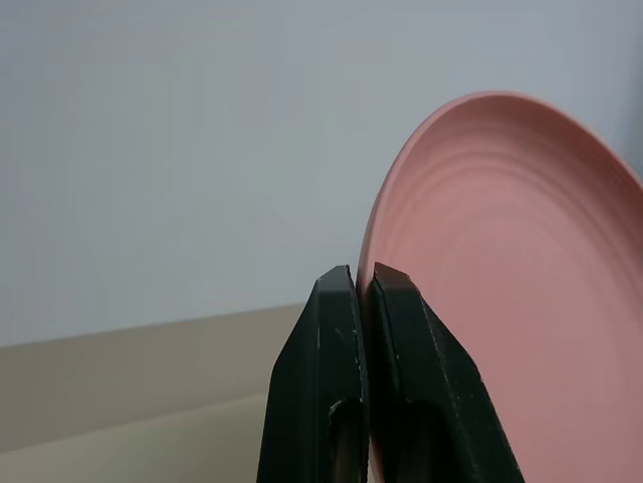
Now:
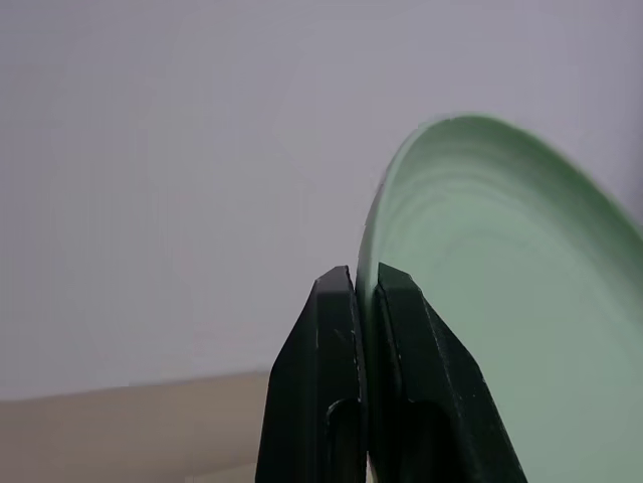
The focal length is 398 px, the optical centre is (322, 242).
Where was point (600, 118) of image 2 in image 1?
[611, 54]
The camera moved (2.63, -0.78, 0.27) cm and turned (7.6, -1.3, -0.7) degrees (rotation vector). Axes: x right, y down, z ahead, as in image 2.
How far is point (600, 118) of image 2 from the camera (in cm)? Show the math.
Match in image 1: (611, 54)
Lens distortion: small
With the camera's turn undone = (611, 54) rotated by (-7.6, 1.3, 0.7) degrees = (612, 116)
Parallax in x = 612 - 600 = 12 px
Pixels from centre = 612 - 322 = 290 px
Depth = (focal length × move right - pixels from centre × move ahead) / parallax = (398 × 2.63 - 290 × 0.27) / 12 = (1046.74 - 78.3) / 12 = 968.44 / 12 = 80.7 cm
